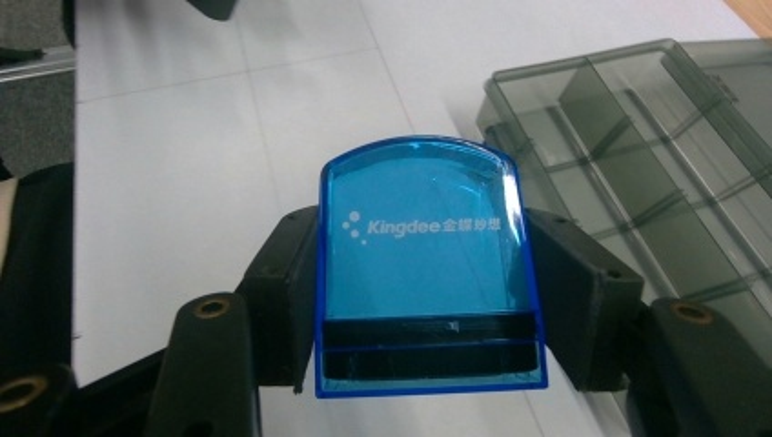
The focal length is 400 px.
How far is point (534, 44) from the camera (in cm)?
29.5
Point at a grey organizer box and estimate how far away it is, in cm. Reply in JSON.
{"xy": [630, 126], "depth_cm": 21.4}
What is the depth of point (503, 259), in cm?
7.9
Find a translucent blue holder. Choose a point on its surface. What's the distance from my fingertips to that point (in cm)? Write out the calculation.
Where the fingertips would meet: at (416, 241), depth: about 11.2 cm
Translucent blue holder: at (430, 314), depth: about 7.5 cm
Forward = object depth - fingertip depth = 7.5 - 11.2 = -3.7 cm
Right of the fingertips: about 0.0 cm
Down from the fingertips: about 1.2 cm
Distance = sqrt(forward^2 + right^2 + down^2) = sqrt((-3.7)^2 + 0.0^2 + 1.2^2) = 3.9 cm
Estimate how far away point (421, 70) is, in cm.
27.7
